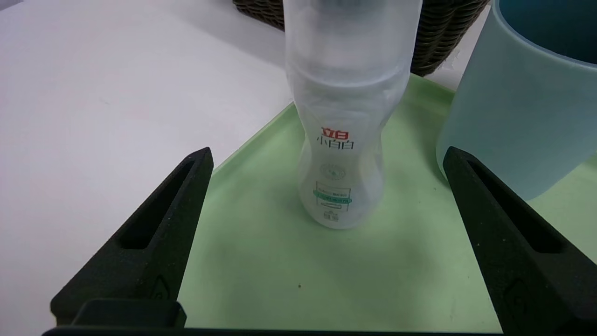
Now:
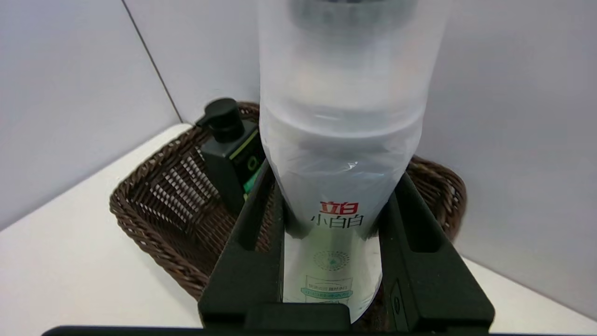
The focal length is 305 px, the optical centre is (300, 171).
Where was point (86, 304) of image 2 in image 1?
[130, 52]
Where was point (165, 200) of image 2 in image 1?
out of view
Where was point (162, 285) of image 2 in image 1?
[208, 40]
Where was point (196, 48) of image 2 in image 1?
out of view
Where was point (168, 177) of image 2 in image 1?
out of view
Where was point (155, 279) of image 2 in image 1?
[200, 35]
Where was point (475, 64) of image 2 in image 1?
out of view
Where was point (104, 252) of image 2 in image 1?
[137, 20]
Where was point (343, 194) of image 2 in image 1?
moved
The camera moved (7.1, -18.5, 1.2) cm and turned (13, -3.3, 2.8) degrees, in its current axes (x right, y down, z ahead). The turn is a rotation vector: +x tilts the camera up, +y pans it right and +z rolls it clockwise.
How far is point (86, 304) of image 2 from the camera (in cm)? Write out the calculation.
In image 1: (130, 52)
Lens distortion: small
With the camera's turn undone = (130, 52) rotated by (-13, 3.3, -2.8) degrees = (157, 136)
Disparity in y = 136 - 304 = -168 px
Pixels from centre = 136 - 171 = -35 px
Depth = (focal length * move down - pixels from centre * move ahead) / disparity = (305 * (-18.5) - (-35) * 1.2) / (-168) = (-5642.5 - (-42)) / (-168) = -5600.5 / (-168) = 33.3 cm
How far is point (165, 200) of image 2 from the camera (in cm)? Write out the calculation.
In image 1: out of view, so can't triangulate
Depth: about 34.9 cm
